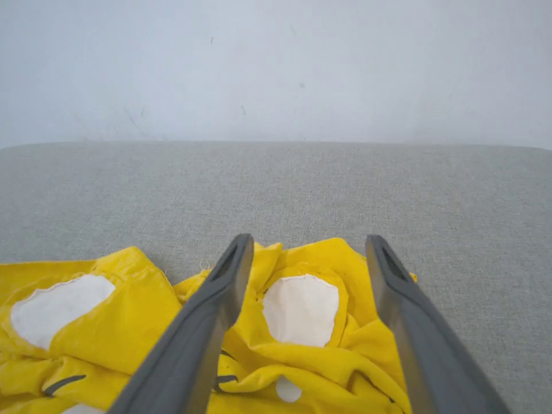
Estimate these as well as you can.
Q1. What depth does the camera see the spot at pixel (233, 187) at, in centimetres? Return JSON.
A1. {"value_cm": 35.7}

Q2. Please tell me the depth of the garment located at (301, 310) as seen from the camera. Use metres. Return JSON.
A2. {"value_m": 0.216}

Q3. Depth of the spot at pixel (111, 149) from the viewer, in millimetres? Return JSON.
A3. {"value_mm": 504}

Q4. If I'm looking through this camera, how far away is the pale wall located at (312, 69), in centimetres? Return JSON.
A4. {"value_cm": 50.1}

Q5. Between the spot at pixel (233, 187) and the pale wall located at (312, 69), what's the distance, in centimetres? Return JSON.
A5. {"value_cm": 29.0}

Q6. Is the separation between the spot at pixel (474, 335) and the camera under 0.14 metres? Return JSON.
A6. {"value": false}

